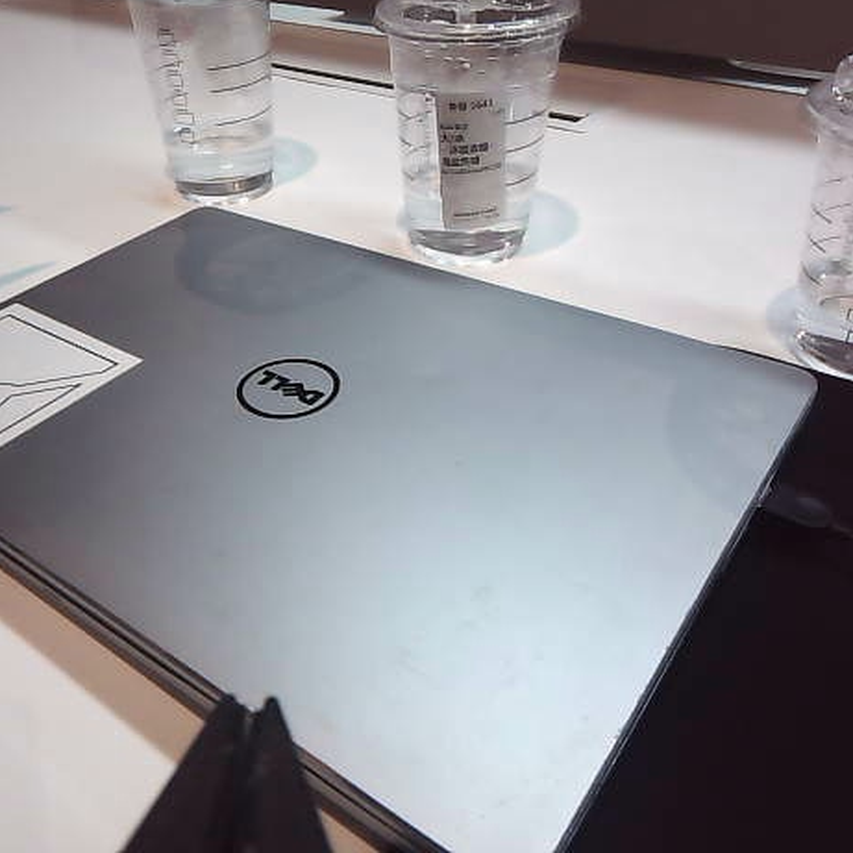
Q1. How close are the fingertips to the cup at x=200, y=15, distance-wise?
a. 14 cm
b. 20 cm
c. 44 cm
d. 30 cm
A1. c.

